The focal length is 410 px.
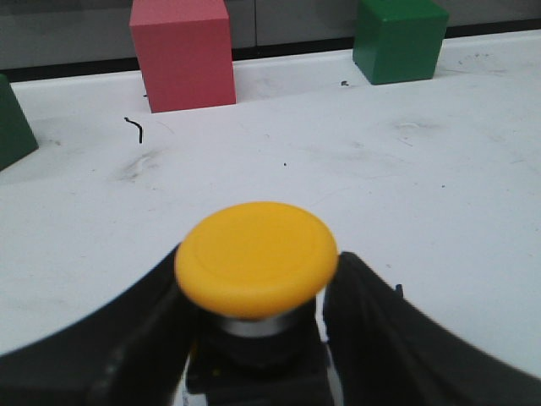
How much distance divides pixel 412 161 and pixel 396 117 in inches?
1.88

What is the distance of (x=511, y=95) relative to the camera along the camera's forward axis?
11.76 inches

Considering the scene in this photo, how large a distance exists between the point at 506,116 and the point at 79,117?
288 mm

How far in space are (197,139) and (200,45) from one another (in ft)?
0.195

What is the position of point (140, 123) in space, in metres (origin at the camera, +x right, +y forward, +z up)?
(-0.087, 0.277, 0.040)

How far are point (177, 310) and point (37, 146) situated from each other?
0.213 metres

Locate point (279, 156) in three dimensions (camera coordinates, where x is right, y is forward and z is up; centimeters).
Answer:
(0.5, 24.9, 1.7)

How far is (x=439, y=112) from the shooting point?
282 mm

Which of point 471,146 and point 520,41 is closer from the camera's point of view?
point 471,146

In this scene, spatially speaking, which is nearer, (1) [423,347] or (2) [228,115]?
(1) [423,347]

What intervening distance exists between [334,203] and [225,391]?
0.132m

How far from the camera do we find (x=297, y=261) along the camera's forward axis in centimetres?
9.3

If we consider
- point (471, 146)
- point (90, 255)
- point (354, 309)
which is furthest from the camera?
point (471, 146)

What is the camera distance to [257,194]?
223mm

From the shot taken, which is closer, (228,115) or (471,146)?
(471,146)

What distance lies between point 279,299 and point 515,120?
0.255m

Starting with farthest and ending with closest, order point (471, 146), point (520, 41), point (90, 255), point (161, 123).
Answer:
point (520, 41), point (161, 123), point (471, 146), point (90, 255)

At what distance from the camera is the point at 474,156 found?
0.809ft

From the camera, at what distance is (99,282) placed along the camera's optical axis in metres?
0.182

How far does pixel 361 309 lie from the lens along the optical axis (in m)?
0.092

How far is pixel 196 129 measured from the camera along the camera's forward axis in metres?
0.271

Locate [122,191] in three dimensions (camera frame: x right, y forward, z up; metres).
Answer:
(-0.081, 0.227, -0.004)

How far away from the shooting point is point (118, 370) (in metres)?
0.066
